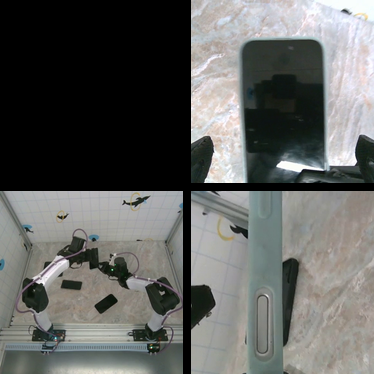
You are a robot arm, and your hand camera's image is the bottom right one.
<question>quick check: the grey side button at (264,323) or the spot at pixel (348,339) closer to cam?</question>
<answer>Of the grey side button at (264,323) and the spot at pixel (348,339), nearest the camera position is the grey side button at (264,323).</answer>
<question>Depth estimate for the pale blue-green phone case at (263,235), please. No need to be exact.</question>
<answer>From where the picture was taken, the pale blue-green phone case at (263,235) is about 78 millimetres away.</answer>
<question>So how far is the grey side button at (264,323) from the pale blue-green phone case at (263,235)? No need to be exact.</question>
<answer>From the grey side button at (264,323) to the pale blue-green phone case at (263,235) it is 27 millimetres.</answer>
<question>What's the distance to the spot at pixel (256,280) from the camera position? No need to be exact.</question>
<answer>Along the camera's viewing axis, the spot at pixel (256,280) is 76 millimetres out.</answer>
